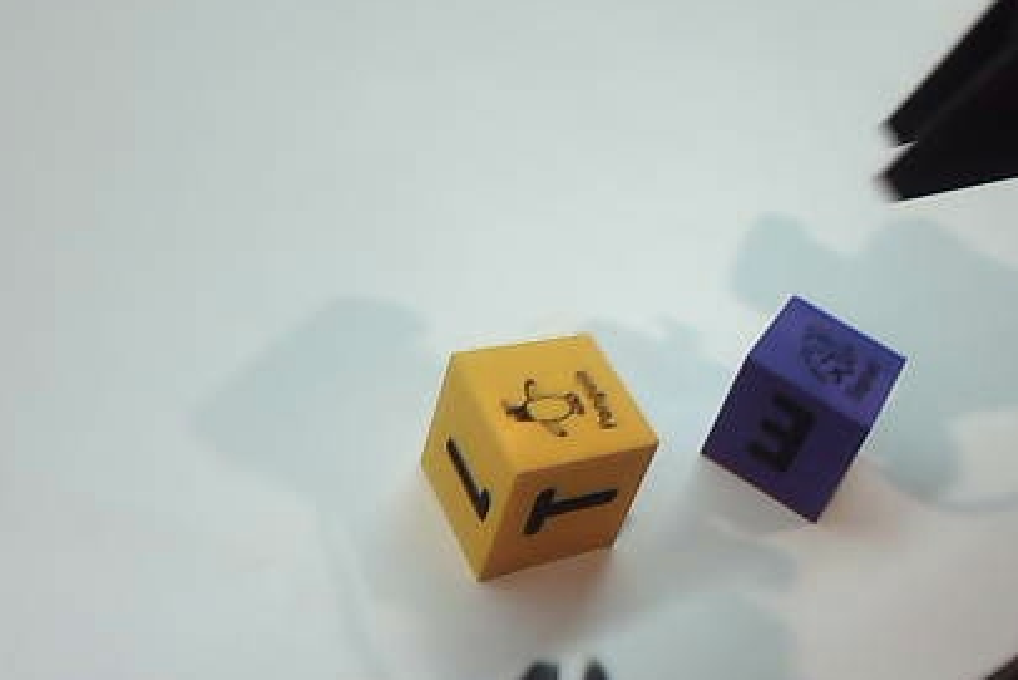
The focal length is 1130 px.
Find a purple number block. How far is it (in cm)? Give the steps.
Position in the image: (811, 390)
Endpoints: (757, 484), (847, 325)
Size in pixels = √((847 - 757)² + (484 - 325)²) = 183 px
Physical size ≈ 6.9 cm
Distance from the camera = focal length · physical size / size in pixels = 1130 · 6.9 / 183 = 42.6 cm
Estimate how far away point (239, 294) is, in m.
0.417
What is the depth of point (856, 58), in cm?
79.9
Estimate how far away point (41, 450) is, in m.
0.339
